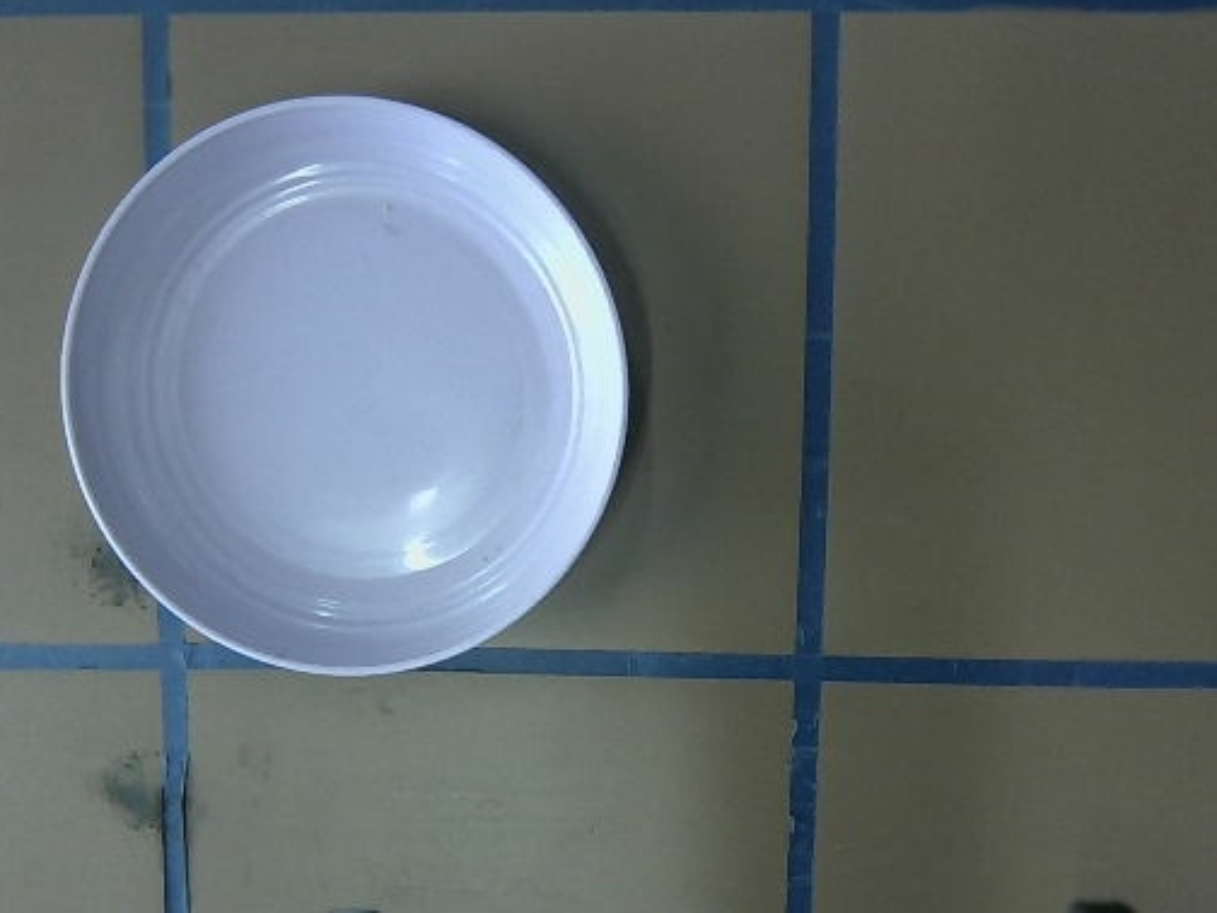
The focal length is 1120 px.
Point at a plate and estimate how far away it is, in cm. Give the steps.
Location: (348, 385)
Edges: (344, 97), (344, 675)
Size in the image = 675 - 97 = 578 px
Actual size: about 19.9 cm
Distance = focal length * actual size / size in the image = 1120 * 19.9 / 578 = 38.6 cm
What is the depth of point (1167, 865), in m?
0.418
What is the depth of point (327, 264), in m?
0.405
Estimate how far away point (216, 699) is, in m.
0.427
